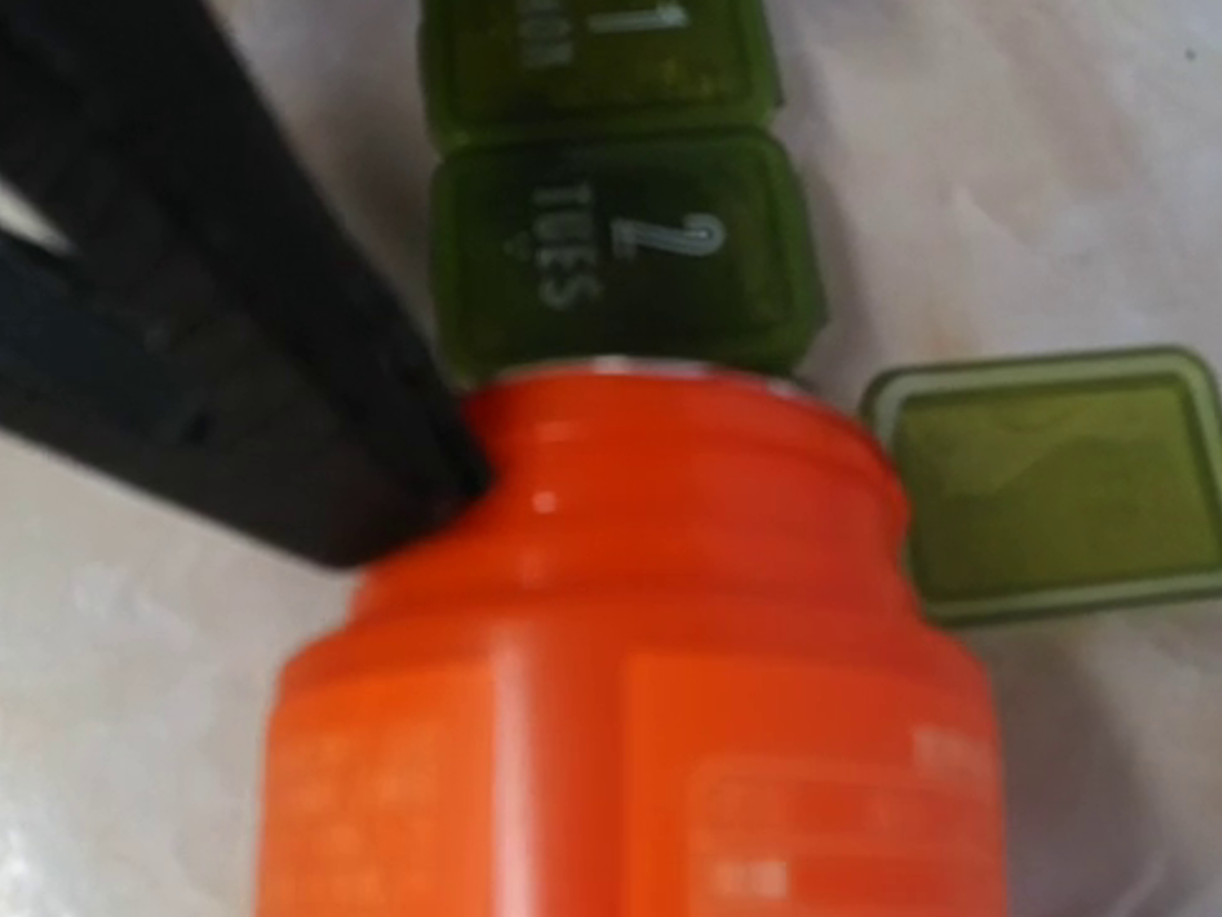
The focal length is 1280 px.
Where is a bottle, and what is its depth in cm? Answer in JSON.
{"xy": [632, 840], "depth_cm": 6.4}
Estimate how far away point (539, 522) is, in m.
0.076
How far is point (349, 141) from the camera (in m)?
0.167
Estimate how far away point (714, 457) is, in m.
0.078
